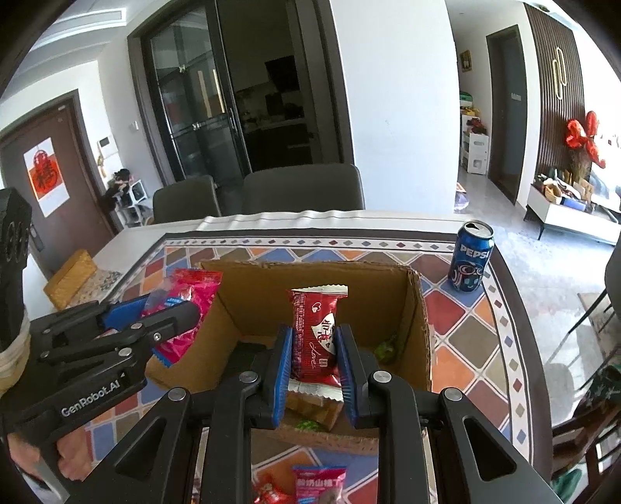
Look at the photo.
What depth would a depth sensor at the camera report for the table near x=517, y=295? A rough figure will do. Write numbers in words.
Thirty centimetres.

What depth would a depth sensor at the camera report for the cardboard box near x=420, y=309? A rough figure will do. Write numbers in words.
Seventeen centimetres.

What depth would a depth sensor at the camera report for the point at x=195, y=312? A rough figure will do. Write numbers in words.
Thirteen centimetres.

